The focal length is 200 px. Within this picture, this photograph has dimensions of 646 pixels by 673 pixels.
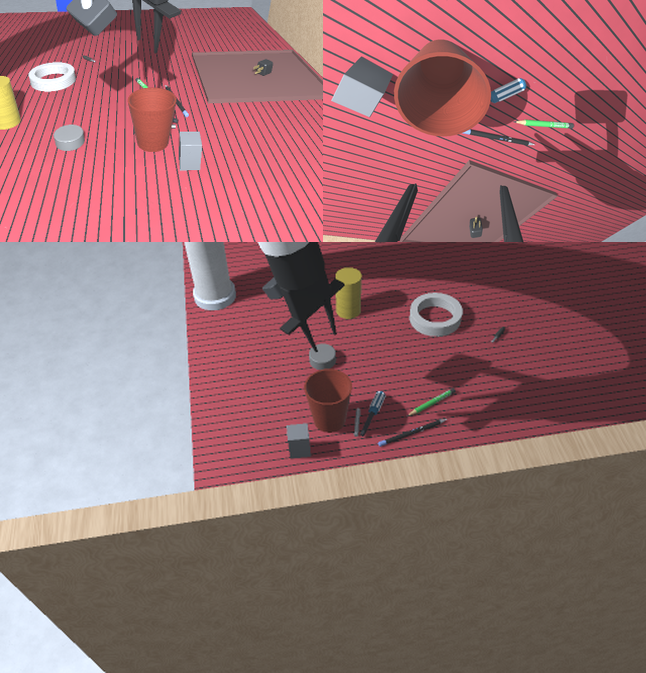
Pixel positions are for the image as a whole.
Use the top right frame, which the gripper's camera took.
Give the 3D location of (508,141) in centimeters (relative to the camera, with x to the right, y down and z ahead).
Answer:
(4.0, 3.4, 32.9)

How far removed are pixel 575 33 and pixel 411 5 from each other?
0.650 ft

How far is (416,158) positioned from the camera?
1.061 feet

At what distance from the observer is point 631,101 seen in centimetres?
34.3

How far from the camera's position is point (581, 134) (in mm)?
367

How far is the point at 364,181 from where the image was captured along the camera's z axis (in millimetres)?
330

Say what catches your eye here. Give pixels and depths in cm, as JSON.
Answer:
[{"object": "block", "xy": [362, 86], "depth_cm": 18.7}, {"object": "charger", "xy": [475, 227], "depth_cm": 44.0}, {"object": "pen", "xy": [497, 137], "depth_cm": 32.1}, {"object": "cup", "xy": [442, 90], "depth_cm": 24.3}, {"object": "screwdriver", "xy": [508, 90], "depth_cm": 26.3}, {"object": "tray", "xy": [478, 202], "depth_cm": 42.5}]

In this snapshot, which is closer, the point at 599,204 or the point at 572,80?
the point at 572,80

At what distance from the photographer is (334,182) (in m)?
0.319

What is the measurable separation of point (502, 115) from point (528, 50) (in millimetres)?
102

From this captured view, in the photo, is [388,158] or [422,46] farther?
[388,158]

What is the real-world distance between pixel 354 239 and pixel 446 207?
27.5cm

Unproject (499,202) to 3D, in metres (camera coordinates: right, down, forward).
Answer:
(0.034, 0.182, 0.442)

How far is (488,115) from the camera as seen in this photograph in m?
0.302

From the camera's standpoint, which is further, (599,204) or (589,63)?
(599,204)

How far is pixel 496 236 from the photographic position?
0.539m

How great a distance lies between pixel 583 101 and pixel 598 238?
0.636 meters

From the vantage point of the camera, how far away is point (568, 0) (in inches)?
9.00
